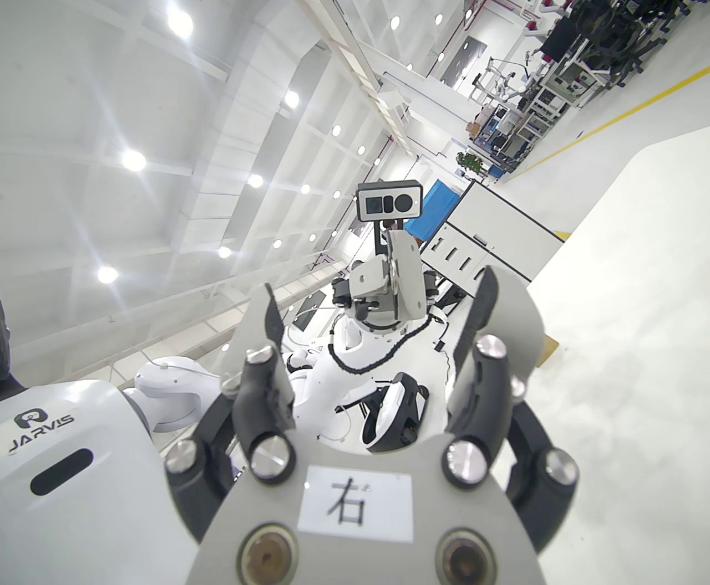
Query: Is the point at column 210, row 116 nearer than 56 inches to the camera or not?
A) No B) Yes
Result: A)
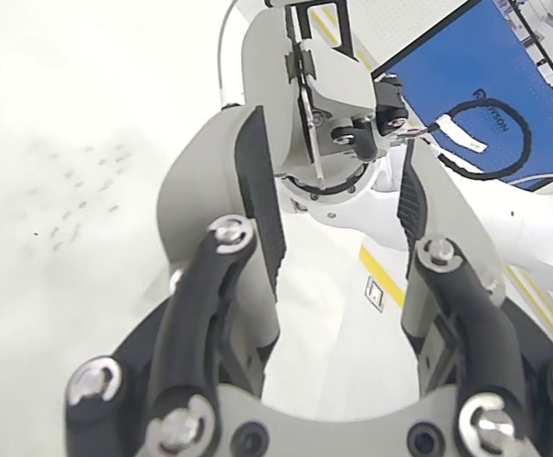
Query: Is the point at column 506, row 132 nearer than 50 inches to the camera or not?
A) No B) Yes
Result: A)
